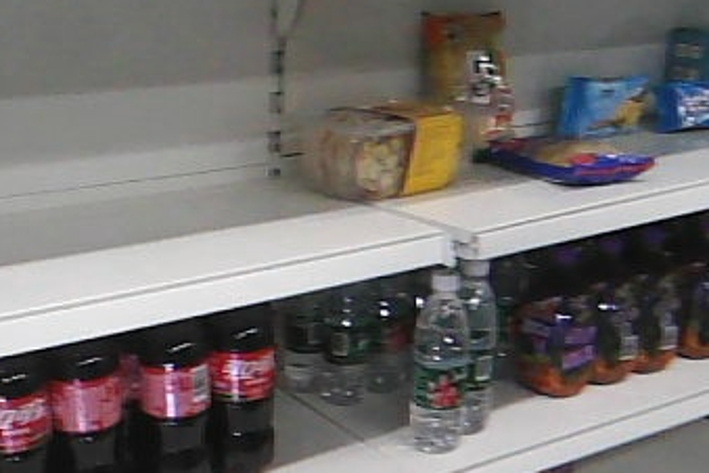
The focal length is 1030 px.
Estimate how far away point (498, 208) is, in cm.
119.2
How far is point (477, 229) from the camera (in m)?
1.107
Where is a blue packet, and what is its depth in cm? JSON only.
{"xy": [599, 107], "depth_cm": 151.1}
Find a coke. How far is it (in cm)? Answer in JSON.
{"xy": [241, 432], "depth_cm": 116.6}
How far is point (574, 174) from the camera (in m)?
1.234
